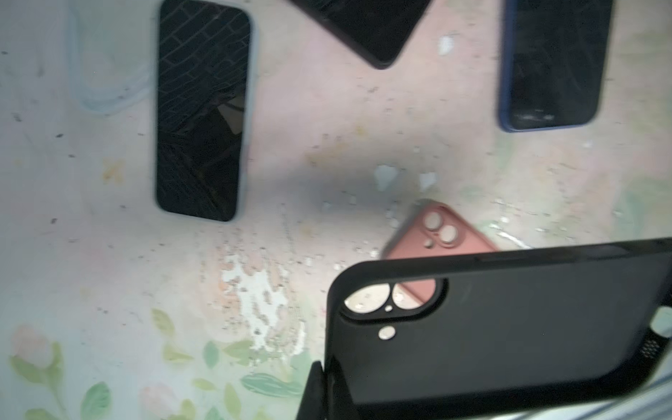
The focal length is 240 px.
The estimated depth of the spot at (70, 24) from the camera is 190 mm.
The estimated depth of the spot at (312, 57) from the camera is 196 mm.
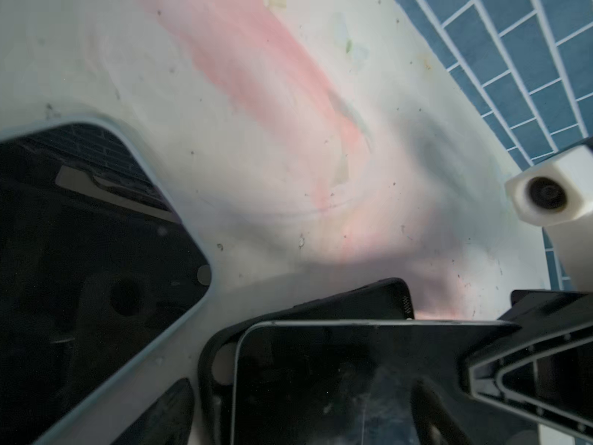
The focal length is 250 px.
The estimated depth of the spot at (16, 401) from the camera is 64 mm.
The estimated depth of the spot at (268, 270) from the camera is 127 mm.
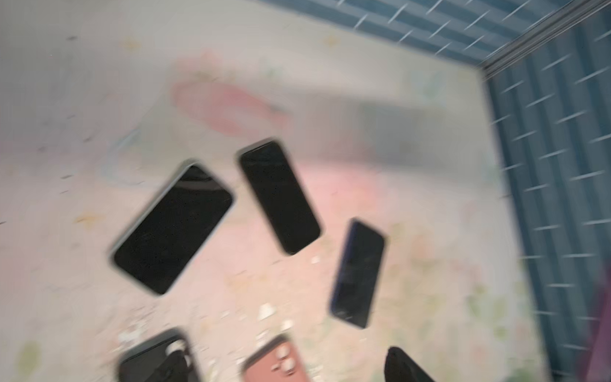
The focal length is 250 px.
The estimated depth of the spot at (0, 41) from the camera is 255 mm.
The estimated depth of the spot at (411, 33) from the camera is 610 mm.
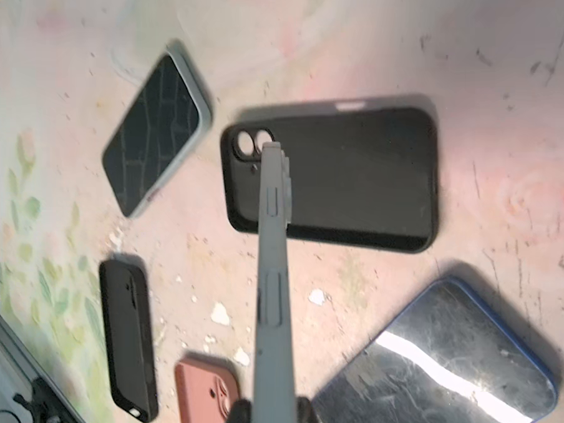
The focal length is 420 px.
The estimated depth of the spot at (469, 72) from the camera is 210 mm.
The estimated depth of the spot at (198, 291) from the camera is 362 mm.
